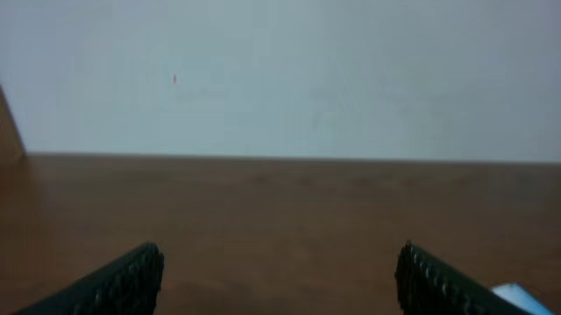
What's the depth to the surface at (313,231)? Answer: 41.1 cm
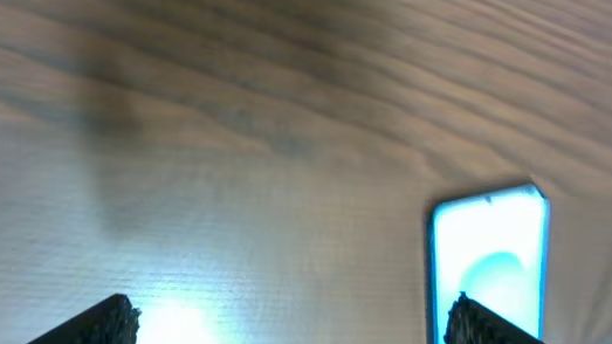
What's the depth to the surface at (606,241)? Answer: 25.1 cm
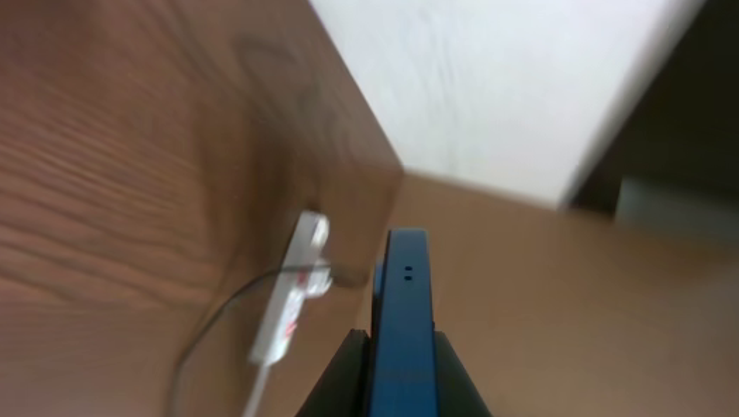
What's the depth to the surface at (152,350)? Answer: 43.8 cm
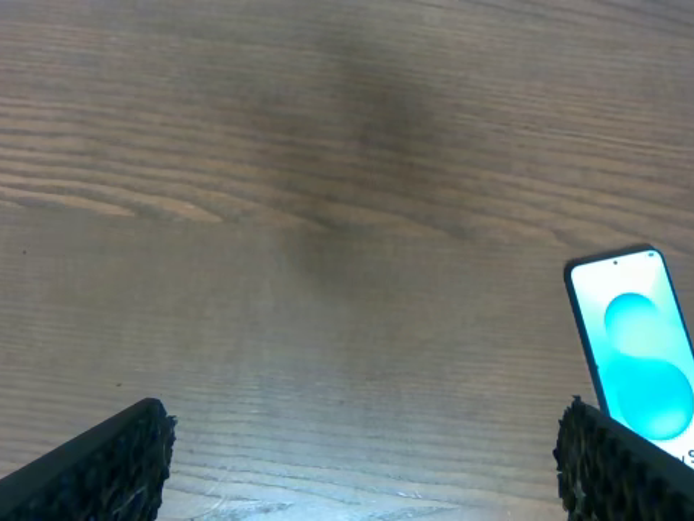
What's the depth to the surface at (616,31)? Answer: 37.6 cm
